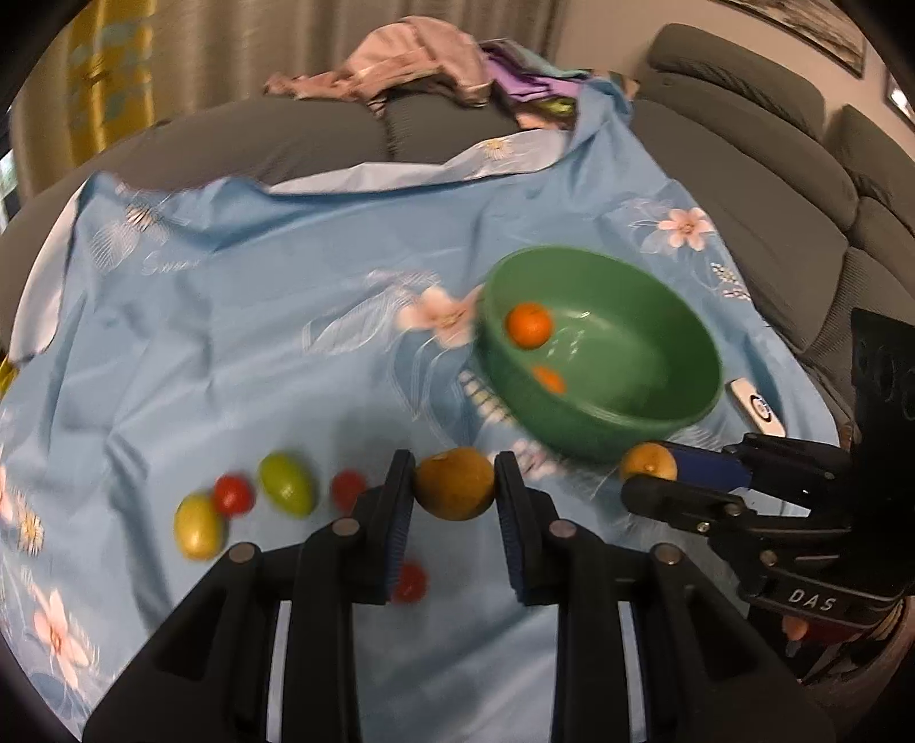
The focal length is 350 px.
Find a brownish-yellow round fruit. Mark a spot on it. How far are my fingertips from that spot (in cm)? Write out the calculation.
Where the fingertips would meet: pixel (458, 465), depth ≈ 13.1 cm
Brownish-yellow round fruit: pixel (456, 483), depth ≈ 10.5 cm
Ahead = object depth − fingertip depth = 10.5 − 13.1 = -2.6 cm
Right of the fingertips ≈ -0.1 cm
Down from the fingertips ≈ -0.1 cm
Total distance = √(ahead² + right² + down²) = √((-2.6)² + (-0.1)² + (-0.1)²) = 2.6 cm
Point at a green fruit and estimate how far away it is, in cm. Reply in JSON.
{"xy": [284, 480], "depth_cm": 18.5}
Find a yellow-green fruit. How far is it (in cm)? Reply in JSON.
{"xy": [198, 522], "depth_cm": 15.4}
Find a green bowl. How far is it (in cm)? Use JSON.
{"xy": [636, 359], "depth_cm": 32.3}
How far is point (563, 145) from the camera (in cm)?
53.1
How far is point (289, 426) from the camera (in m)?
0.24
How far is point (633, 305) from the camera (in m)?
0.32
